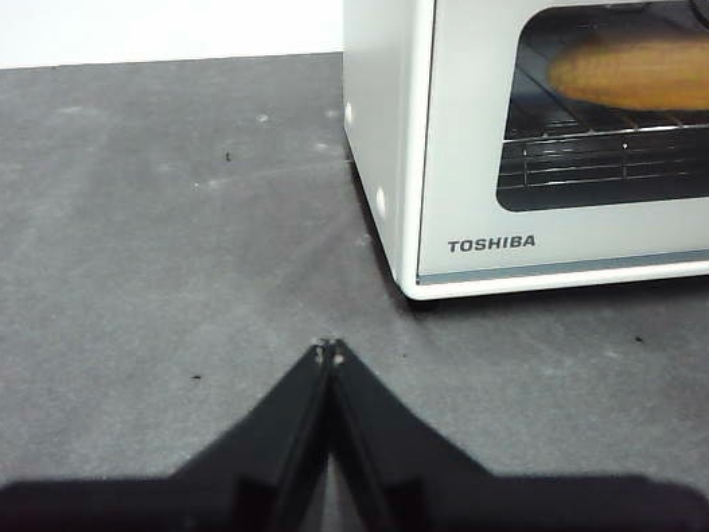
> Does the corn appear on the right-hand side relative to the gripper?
yep
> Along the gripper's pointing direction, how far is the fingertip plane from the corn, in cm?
roughly 14.4 centimeters
